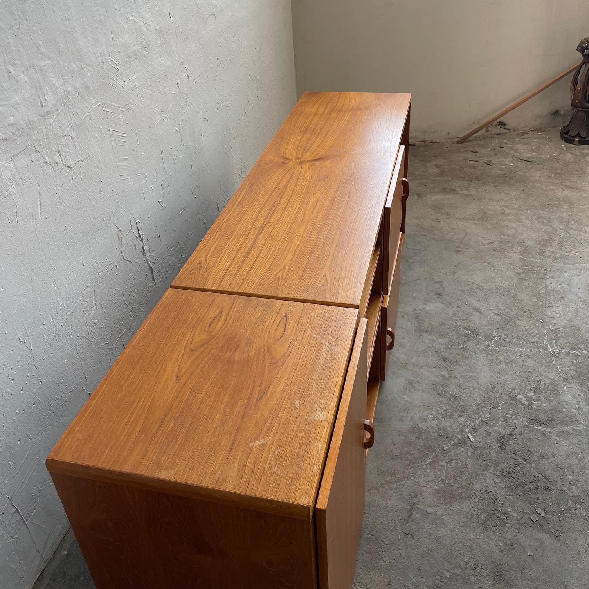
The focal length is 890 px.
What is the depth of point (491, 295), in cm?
276.5
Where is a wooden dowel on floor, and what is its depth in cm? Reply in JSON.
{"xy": [518, 103], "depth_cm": 367.7}
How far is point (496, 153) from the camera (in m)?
3.652
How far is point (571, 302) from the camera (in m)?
2.704
